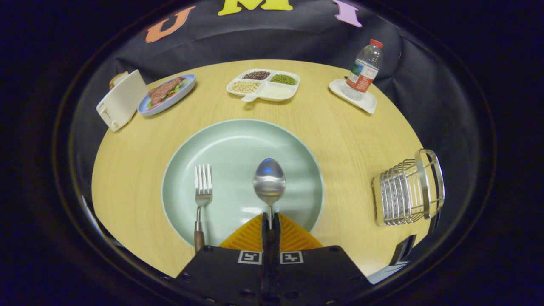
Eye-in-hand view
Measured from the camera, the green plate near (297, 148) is 176 millimeters away.
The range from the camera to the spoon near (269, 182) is 154 millimeters.
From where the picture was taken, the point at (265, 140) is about 190 millimeters away.
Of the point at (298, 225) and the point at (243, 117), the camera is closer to the point at (298, 225).
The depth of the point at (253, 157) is 180 millimeters.
